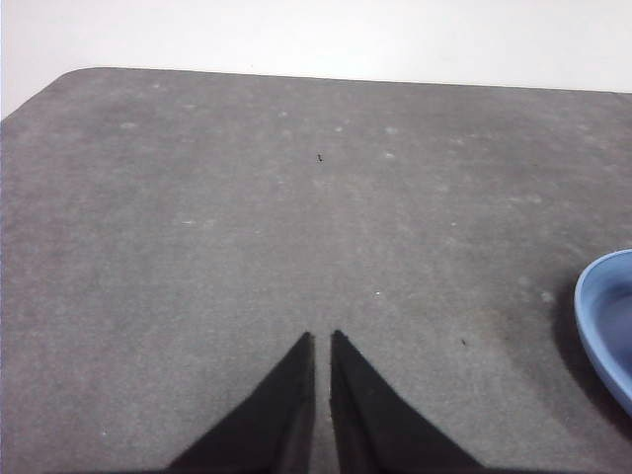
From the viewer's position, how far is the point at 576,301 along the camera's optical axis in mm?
270

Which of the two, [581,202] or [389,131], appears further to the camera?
[389,131]

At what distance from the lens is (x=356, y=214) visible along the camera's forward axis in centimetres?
38.6

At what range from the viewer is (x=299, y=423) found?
92 mm

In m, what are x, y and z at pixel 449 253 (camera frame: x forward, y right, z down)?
(0.351, 0.099, 0.012)

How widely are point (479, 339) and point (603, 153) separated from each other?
387 millimetres

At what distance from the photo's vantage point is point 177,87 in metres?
0.620

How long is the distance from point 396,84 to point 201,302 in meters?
0.536

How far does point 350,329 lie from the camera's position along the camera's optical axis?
0.909 feet

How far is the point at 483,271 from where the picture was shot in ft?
1.098

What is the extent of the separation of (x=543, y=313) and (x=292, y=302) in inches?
6.63

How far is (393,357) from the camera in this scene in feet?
0.858

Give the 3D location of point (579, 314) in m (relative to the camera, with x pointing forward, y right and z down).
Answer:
(0.261, 0.148, 0.045)

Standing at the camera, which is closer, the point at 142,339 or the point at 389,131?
the point at 142,339

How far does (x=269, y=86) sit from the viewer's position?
65.1 centimetres

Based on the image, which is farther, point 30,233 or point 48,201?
point 48,201

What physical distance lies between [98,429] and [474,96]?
652 millimetres
